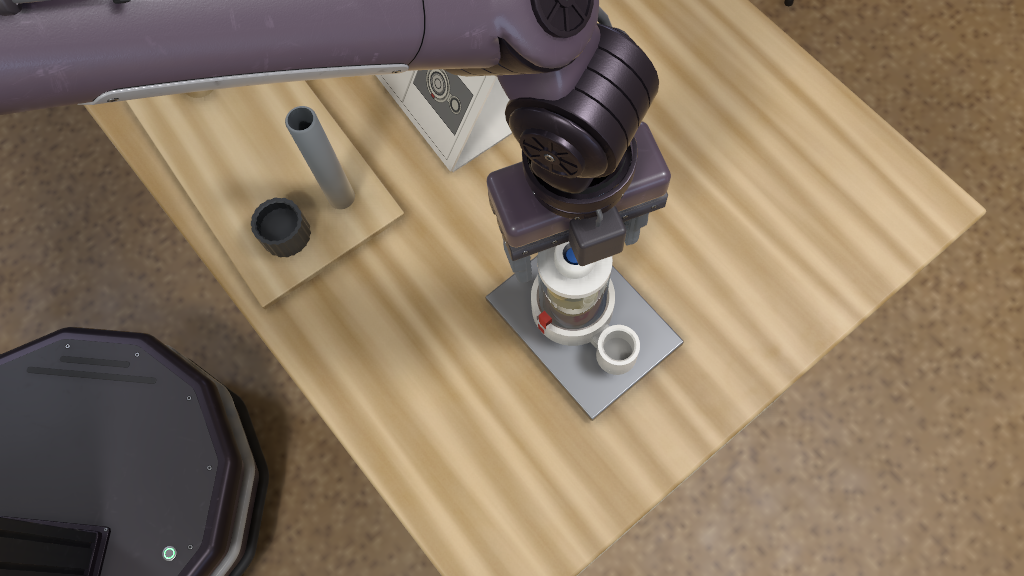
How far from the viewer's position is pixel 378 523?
1581mm

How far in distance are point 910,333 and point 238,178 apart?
4.164 feet

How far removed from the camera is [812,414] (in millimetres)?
1608

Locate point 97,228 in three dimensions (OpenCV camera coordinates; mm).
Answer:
(-826, -119, 1798)

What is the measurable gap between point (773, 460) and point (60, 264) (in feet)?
4.608

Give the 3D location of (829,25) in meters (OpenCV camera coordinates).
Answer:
(0.659, -0.545, 1.874)

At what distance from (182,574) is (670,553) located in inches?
30.90

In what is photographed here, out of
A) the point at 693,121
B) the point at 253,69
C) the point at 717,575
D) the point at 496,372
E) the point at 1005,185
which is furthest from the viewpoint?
the point at 1005,185

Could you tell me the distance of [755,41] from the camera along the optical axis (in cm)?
92.0

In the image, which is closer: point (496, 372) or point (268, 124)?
point (496, 372)

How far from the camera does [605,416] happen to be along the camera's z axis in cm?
80.0

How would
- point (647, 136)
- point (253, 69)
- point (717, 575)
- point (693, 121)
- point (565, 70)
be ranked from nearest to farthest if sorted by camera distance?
point (253, 69), point (565, 70), point (647, 136), point (693, 121), point (717, 575)

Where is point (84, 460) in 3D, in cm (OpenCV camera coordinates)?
(-65.3, 26.3, 137.8)

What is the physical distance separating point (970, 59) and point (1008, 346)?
604 mm

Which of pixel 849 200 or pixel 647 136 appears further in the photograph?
pixel 849 200

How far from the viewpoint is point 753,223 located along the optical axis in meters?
0.854

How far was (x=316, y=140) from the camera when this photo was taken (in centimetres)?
74.7

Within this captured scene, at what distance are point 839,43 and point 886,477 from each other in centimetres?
88.2

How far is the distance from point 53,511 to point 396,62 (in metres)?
1.239

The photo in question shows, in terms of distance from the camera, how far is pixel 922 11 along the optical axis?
6.149ft

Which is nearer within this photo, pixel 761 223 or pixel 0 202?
pixel 761 223

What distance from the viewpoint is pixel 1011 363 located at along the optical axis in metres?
1.622

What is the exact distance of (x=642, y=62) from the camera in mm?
469
